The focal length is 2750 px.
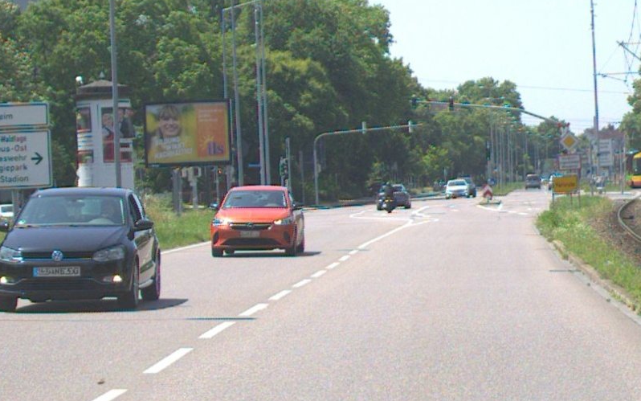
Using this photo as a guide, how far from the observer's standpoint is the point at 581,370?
71.9ft

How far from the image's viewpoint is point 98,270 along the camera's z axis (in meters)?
32.9

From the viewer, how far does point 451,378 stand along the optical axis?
832 inches

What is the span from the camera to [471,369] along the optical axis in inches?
867

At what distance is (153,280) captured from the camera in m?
33.0

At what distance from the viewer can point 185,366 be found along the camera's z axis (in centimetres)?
2254

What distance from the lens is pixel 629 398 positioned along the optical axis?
19.4 metres

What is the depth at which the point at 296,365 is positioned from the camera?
74.2 feet

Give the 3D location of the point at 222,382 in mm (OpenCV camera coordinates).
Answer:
(-737, 1354, 20745)

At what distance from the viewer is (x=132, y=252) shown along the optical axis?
32999 millimetres
